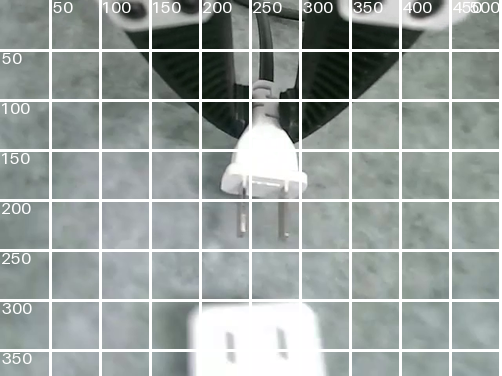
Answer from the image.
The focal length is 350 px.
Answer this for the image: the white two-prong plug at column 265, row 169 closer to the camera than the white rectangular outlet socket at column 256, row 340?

no

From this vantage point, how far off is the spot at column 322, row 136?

The spot at column 322, row 136 lies at roughly 0.138 m from the camera.

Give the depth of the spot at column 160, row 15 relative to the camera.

The camera's distance to the spot at column 160, row 15 comes out to 0.074 m.

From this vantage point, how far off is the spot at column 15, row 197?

The picture puts the spot at column 15, row 197 at a depth of 0.121 m.

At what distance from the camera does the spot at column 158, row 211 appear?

Looking through the camera, the spot at column 158, row 211 is about 0.121 m away.

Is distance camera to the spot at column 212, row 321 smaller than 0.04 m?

no

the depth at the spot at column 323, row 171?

In this image, the depth of the spot at column 323, row 171 is roughly 0.131 m.

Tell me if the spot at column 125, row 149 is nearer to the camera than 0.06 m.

no

